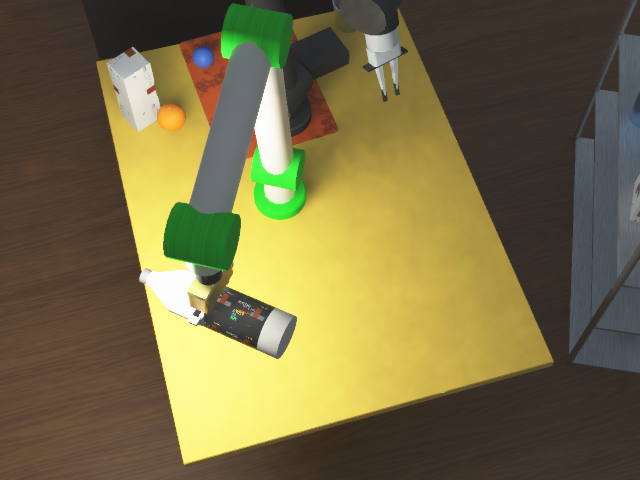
measured distance the bottle at (227, 312) to point (362, 223) (feet) = 2.0
relative depth the ball at (203, 56) wrt the bottle at (227, 312) (feet) = 2.3
farther object (the box at (134, 88) | point (233, 93)) = box at (134, 88)
point (272, 211) depth from viewpoint (feet) = 7.3
